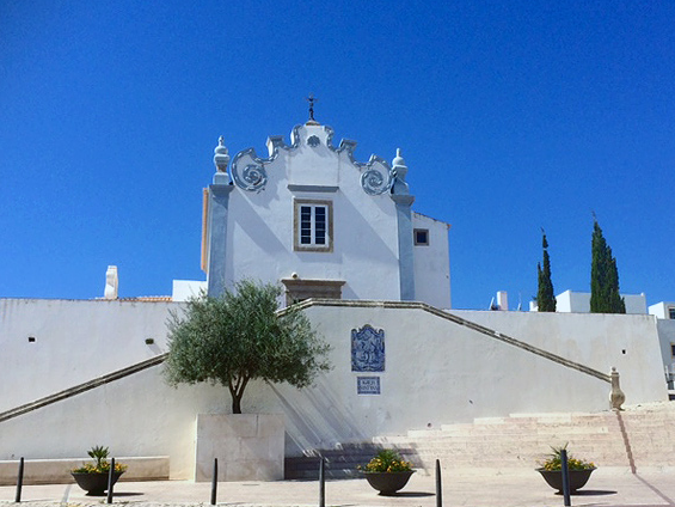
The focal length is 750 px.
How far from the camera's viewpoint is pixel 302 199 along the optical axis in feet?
88.5

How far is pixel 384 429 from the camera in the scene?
20213 mm

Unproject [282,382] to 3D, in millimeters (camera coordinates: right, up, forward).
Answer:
(-1377, -3217, 18777)

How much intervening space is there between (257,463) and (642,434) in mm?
8963

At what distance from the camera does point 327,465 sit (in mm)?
17892

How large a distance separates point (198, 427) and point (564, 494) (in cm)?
903

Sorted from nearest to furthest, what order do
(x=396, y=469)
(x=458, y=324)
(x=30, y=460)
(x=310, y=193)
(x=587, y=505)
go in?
(x=587, y=505) → (x=396, y=469) → (x=30, y=460) → (x=458, y=324) → (x=310, y=193)

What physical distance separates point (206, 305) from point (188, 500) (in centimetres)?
597

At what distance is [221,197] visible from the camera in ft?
86.3

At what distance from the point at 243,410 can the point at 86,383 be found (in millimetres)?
3946

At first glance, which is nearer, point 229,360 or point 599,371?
point 229,360

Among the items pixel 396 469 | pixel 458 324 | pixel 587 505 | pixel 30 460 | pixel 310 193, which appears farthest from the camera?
pixel 310 193

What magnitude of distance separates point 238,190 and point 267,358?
10151 mm

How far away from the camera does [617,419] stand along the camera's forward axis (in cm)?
1846

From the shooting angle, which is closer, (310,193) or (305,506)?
(305,506)

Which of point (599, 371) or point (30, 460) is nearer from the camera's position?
point (30, 460)

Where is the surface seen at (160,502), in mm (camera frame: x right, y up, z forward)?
(-3066, -4318, 12989)

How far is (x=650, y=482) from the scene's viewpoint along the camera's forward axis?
13.7 m

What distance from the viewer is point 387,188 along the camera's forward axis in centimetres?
2771

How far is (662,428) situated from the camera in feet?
57.3

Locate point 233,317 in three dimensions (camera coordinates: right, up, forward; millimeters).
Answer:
(-2498, -1536, 18036)

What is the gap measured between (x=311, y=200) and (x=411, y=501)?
15.9m

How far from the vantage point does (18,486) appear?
44.0 ft
